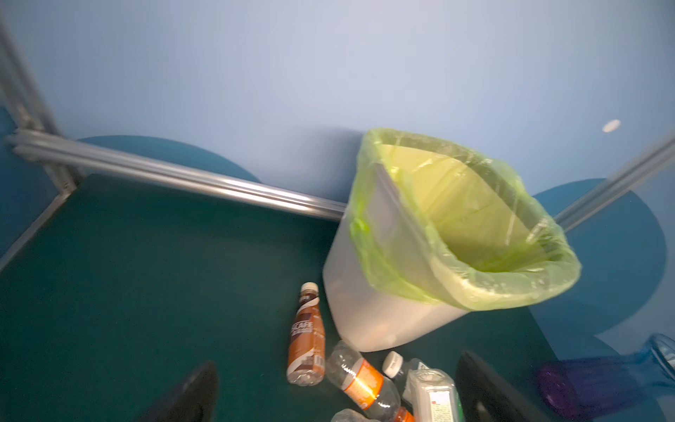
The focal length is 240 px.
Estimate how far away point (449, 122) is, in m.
0.453
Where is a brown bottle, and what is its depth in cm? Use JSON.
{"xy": [306, 371], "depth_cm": 33.7}
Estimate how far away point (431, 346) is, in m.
0.496
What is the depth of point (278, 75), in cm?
37.2
